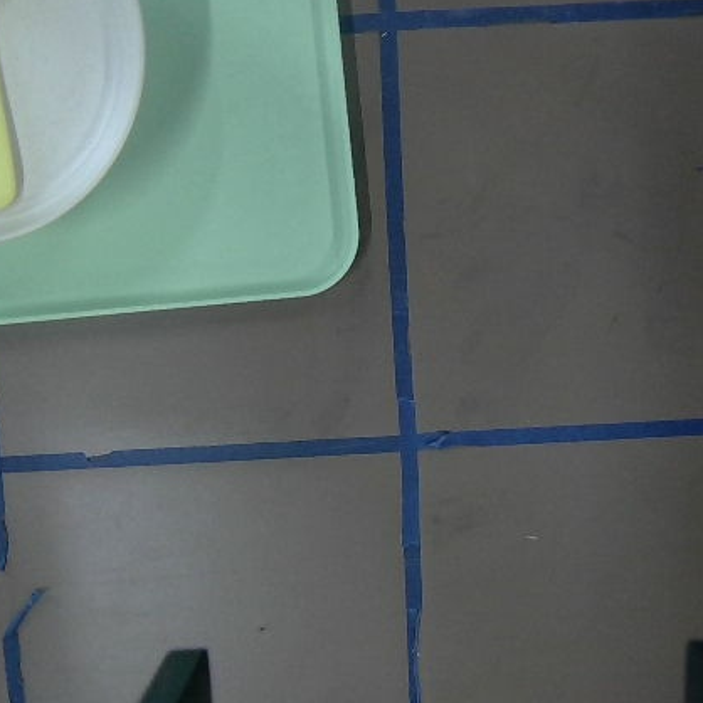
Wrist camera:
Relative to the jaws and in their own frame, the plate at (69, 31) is 18.4 cm to the left, 21.9 cm up and 28.1 cm forward.
